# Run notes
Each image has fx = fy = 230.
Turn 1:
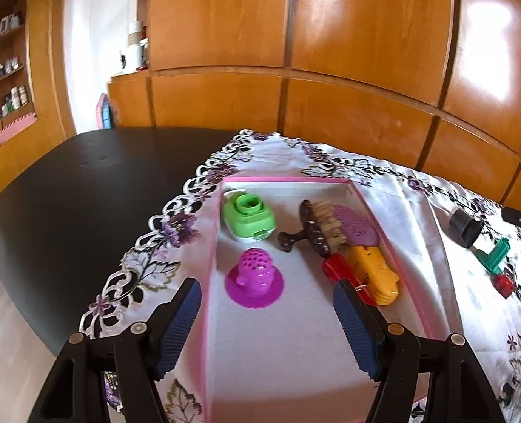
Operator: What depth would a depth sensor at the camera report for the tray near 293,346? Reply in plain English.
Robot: The tray near 293,346 lies at roughly 17.2 cm from the camera.
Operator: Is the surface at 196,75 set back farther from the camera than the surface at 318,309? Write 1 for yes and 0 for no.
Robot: 1
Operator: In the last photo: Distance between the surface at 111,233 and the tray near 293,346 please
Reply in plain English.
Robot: The surface at 111,233 and the tray near 293,346 are 26.7 cm apart.
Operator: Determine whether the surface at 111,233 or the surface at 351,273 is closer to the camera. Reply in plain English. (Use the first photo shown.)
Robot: Of the surface at 111,233 and the surface at 351,273, nearest the camera position is the surface at 351,273.
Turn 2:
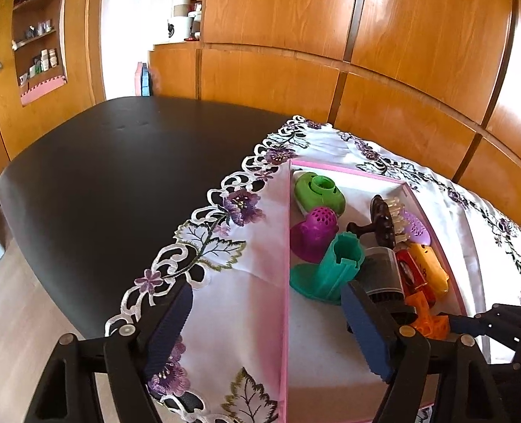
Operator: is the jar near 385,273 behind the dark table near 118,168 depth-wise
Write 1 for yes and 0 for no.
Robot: 0
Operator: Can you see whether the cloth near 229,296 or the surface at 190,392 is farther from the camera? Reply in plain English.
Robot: As for the cloth near 229,296 and the surface at 190,392, the farther away is the cloth near 229,296.
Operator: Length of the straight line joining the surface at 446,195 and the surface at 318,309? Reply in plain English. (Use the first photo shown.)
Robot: The surface at 446,195 and the surface at 318,309 sit about 42.0 cm from each other.
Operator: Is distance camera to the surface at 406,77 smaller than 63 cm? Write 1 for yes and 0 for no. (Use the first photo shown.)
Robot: 1
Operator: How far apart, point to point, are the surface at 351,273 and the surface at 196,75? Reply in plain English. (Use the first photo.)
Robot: As the crow flies, the surface at 351,273 to the surface at 196,75 is 57.1 cm.
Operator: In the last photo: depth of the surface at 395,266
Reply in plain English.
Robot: The distance between the lens and the surface at 395,266 is 16.7 cm.
